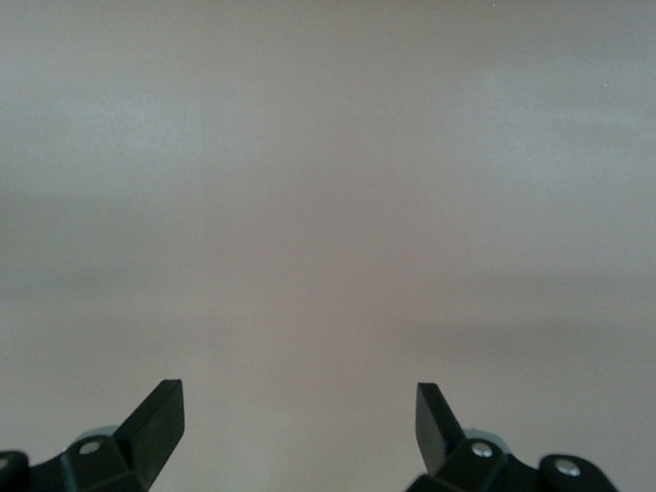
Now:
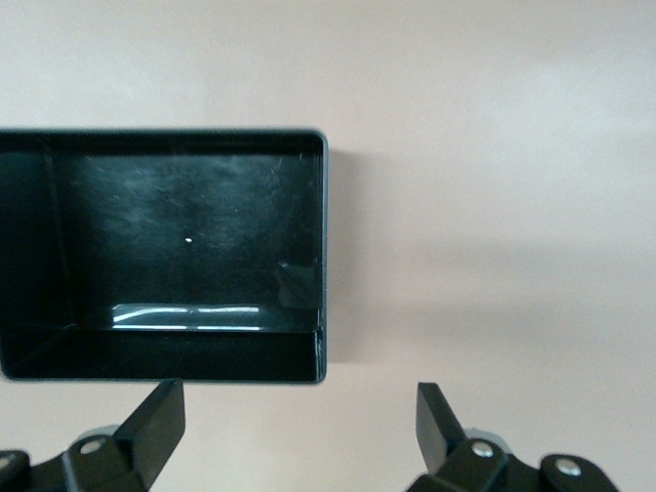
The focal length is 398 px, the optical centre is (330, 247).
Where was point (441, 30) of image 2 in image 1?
[392, 50]
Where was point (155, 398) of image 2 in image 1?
on the gripper
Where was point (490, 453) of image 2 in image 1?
on the gripper
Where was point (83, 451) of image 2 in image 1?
on the gripper
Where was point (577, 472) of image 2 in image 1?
on the gripper
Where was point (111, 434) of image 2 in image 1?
on the gripper
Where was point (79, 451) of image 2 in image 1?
on the gripper
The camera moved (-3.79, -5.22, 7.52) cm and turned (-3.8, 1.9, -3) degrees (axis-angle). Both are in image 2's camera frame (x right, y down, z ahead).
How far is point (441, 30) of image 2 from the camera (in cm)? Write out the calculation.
In image 1: (392, 50)
Lens distortion: small
Without the rotation = (392, 50) rotated by (3.8, -1.9, 3) degrees = (392, 20)
Shift in x = 392 - 441 = -49 px
Pixels from centre = 392 - 330 = 62 px
Depth = (focal length × move right - pixels from centre × move ahead) / shift = (398 × (-3.79) - 62 × 7.52) / (-49) = (-1508.42 - 466.24) / (-49) = -1974.66 / (-49) = 40.3 cm
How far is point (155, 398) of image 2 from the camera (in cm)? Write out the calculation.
In image 1: it moves with the camera, so can't triangulate
Estimated depth ≈ 13.2 cm
